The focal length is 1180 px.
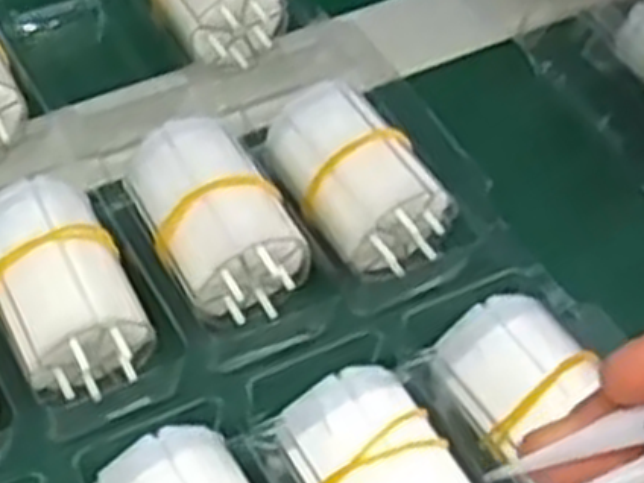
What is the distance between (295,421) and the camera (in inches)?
12.60

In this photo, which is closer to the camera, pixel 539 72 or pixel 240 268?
pixel 240 268

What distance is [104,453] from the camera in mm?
316

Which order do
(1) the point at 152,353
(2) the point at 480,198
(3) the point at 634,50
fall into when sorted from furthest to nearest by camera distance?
(3) the point at 634,50, (2) the point at 480,198, (1) the point at 152,353

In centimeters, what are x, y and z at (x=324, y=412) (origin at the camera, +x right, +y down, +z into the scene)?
(0.0, 4.5, 31.7)

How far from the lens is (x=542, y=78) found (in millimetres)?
456

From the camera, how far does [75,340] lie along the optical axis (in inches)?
12.69

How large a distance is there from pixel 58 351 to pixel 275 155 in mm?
105

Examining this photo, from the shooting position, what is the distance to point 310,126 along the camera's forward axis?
1.252 feet

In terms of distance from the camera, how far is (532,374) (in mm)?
334

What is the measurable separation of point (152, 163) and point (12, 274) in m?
0.06

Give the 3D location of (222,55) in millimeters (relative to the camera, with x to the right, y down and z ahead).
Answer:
(-36, -67, 421)

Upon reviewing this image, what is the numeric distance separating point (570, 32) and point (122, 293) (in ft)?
0.70

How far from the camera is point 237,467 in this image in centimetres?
31.1

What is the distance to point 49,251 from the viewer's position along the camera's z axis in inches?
13.06

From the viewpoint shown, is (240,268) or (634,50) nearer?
(240,268)

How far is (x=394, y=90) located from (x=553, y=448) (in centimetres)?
21.2

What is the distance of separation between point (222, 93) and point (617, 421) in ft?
0.81

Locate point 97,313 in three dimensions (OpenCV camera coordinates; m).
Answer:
(-0.062, 0.020, 0.325)

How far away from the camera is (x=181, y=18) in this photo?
41.5 centimetres

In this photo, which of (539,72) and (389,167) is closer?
(389,167)

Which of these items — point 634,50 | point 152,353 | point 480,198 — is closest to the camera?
point 152,353

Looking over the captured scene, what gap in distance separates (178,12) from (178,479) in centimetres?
18.5
